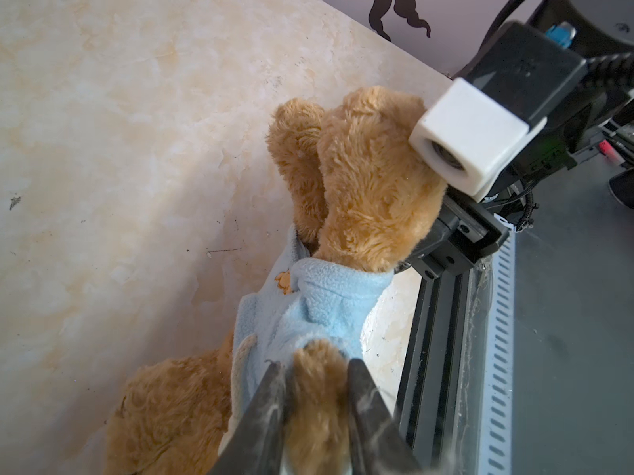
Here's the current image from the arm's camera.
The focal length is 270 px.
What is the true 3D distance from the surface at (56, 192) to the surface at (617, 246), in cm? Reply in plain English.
~81.3 centimeters
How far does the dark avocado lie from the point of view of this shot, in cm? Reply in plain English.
I can't spot any dark avocado.
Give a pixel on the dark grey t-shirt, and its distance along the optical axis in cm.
I can't tell, because I don't see any dark grey t-shirt.
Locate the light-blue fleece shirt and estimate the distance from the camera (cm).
(325, 304), 12.3 centimeters
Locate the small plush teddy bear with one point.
(375, 185)
